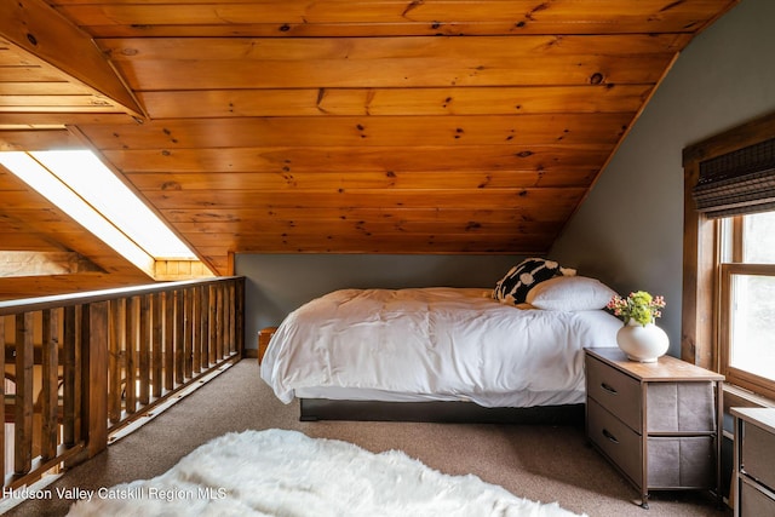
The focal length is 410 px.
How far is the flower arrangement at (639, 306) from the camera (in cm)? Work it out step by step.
Edges: (607, 303), (662, 310)
Real size ≈ 25.1 cm
Apparent size = √((662 - 607)² + (310 - 303)²) = 55 px
Depth = focal length × real size / apparent size = 410 × 25.1 / 55 = 187.1 cm
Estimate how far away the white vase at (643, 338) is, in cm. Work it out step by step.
Edges: (616, 341), (669, 341)
Real size ≈ 23.2 cm
Apparent size = 669 - 616 = 53 px
Depth = focal length × real size / apparent size = 410 × 23.2 / 53 = 179.5 cm
